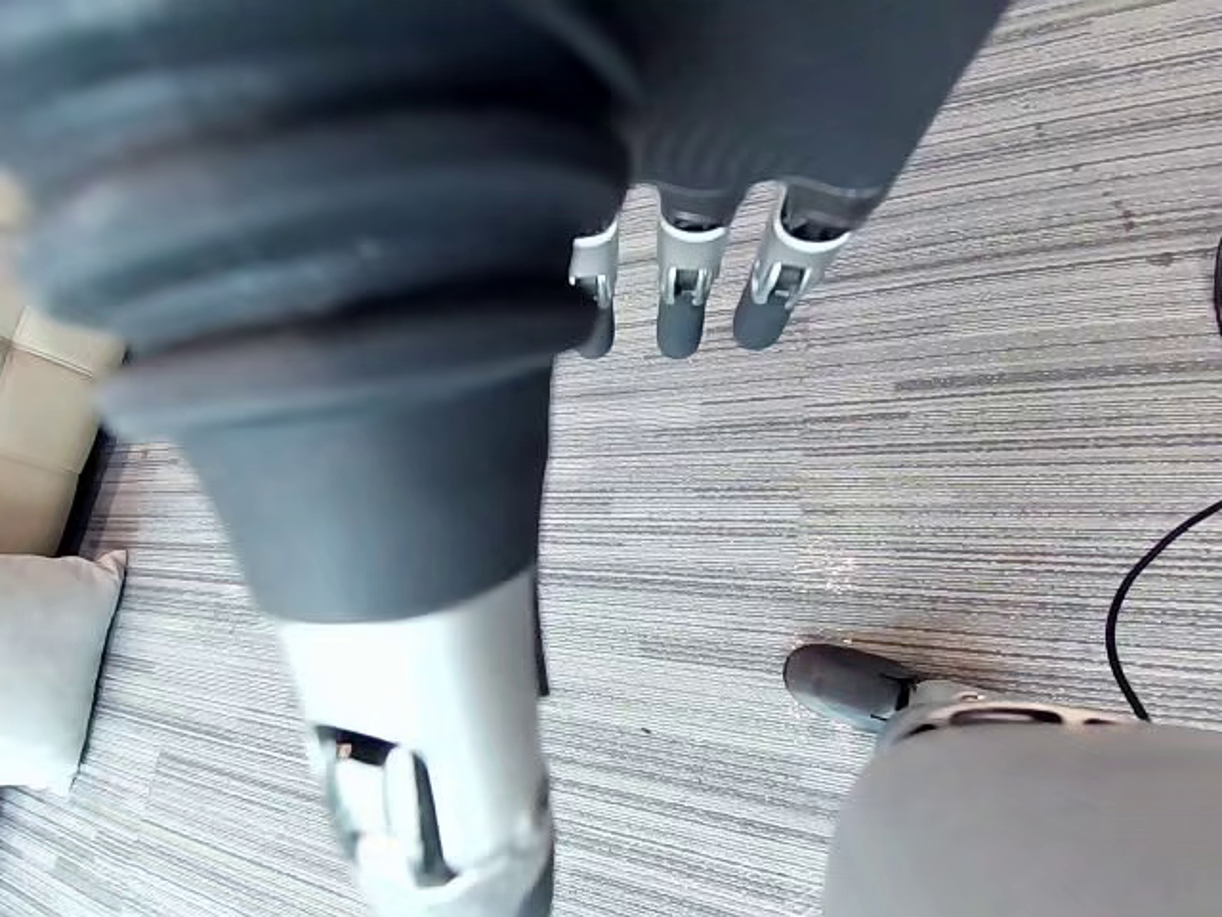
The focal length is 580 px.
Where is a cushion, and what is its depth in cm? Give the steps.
Location: (58, 600)
Edges: (63, 558), (63, 791)
Size in pixels = 791 - 558 = 233 px
True size ≈ 41.2 cm
Depth = focal length × true size / size in pixels = 580 × 41.2 / 233 = 102.6 cm
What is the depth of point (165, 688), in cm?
99.8
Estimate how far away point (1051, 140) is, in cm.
58.4
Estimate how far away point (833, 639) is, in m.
0.55
